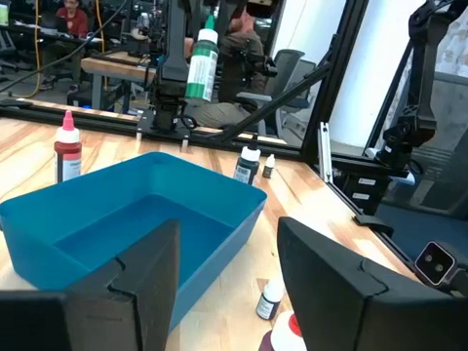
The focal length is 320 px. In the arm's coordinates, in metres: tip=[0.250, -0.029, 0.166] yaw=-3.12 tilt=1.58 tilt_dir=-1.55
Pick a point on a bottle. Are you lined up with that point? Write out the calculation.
Bottle: at (67, 146)
Where the gripper would land if lowered vertically: below the picture
Offset right in the picture ~ -0.162 m
Offset up in the picture ~ 0.270 m
Picture right, in the arm's axes = (cos(yaw), sin(yaw)) = (cos(-3.12), sin(-3.12)) = (-1.000, -0.022)
Picture up, in the arm's axes = (-sin(yaw), cos(yaw)) = (0.022, -1.000)
Move = offset right * picture right + offset up * picture up = -0.162 * (-1.000, -0.022) + 0.270 * (0.022, -1.000) = (0.168, -0.266) m
New position = tip + move = (0.250, -0.029) + (0.168, -0.266) = (0.418, -0.295) m
Length of the move = sqrt(0.168**2 + (-0.266)**2) = 0.315 m
Lined up (within 0.02 m)? 0.315 >= 0.02, so no
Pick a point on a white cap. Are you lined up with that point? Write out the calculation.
White cap: at (208, 34)
Where the gripper would land if lowered vertically: below the picture
Offset right in the picture ~ -0.022 m
Offset up in the picture ~ 0.362 m
Picture right, in the arm's axes = (cos(yaw), sin(yaw)) = (cos(-3.12), sin(-3.12)) = (-1.000, -0.022)
Picture up, in the arm's axes = (-sin(yaw), cos(yaw)) = (0.022, -1.000)
Move = offset right * picture right + offset up * picture up = -0.022 * (-1.000, -0.022) + 0.362 * (0.022, -1.000) = (0.030, -0.362) m
New position = tip + move = (0.250, -0.029) + (0.030, -0.362) = (0.280, -0.391) m
Length of the move = sqrt(0.030**2 + (-0.362)**2) = 0.363 m
Lined up (within 0.02 m)? 0.363 >= 0.02, so no
